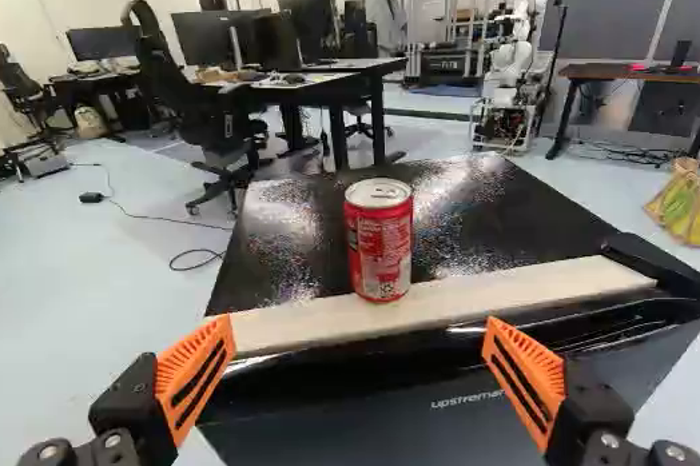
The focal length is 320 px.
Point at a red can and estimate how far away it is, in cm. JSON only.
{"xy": [378, 203], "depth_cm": 24.5}
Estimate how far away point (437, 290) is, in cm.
31.1
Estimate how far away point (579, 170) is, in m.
2.47
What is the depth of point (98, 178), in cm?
307.1
